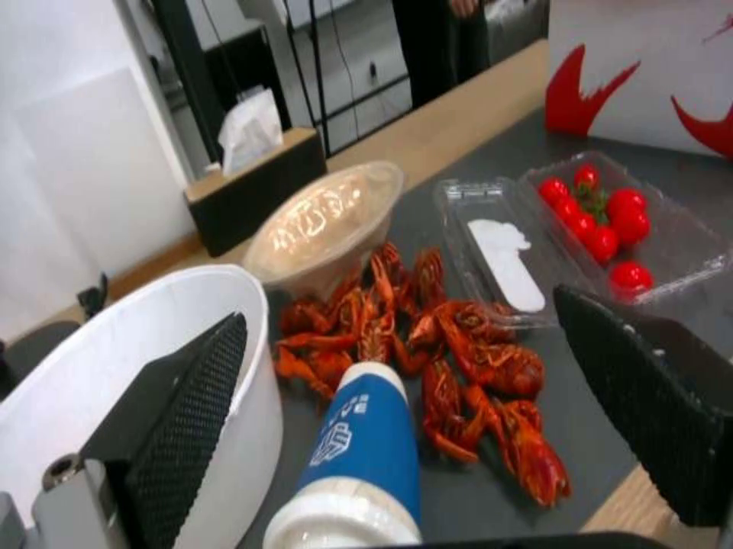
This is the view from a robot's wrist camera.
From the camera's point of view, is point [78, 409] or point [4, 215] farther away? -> point [4, 215]
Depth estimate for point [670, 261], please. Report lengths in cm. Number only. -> 34.3
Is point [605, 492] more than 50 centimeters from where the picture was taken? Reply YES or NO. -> NO
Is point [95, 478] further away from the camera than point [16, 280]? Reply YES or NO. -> NO
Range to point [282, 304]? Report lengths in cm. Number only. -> 46.1
